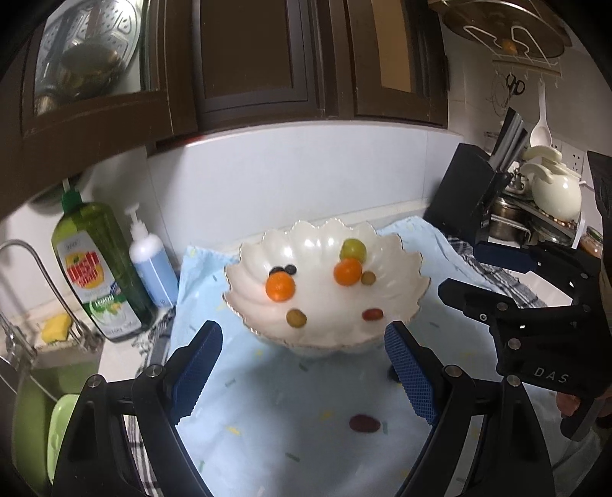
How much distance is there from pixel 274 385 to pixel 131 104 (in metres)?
0.373

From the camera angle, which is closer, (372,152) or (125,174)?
(125,174)

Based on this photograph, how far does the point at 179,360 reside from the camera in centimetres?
7.6

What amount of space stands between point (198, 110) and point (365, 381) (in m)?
0.561

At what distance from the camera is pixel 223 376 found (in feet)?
0.815

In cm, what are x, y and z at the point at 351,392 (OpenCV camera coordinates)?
(5.3, 14.7, 22.6)

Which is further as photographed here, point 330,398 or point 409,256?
point 409,256

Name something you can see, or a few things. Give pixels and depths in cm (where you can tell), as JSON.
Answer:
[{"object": "white scalloped bowl", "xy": [406, 264], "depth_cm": 33.5}, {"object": "white pump bottle", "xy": [151, 260], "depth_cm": 29.6}, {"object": "light blue cloth", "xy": [275, 413], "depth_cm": 21.0}, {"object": "green dish-soap bottle", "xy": [96, 268]}, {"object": "black knife block", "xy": [471, 195], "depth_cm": 38.7}, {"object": "dark red fruit", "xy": [364, 423], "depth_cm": 18.7}]

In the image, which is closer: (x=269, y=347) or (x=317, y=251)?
(x=269, y=347)

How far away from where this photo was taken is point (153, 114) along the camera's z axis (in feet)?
0.697

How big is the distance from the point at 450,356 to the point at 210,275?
1.314 feet

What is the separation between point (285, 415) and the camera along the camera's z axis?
0.684 feet

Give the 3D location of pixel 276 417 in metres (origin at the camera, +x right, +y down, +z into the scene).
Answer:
(-0.028, 0.166, 0.207)

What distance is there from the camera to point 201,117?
394 millimetres

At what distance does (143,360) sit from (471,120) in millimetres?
930

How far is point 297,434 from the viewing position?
7.46 inches

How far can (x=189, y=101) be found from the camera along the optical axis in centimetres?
26.7

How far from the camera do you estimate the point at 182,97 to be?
250 mm
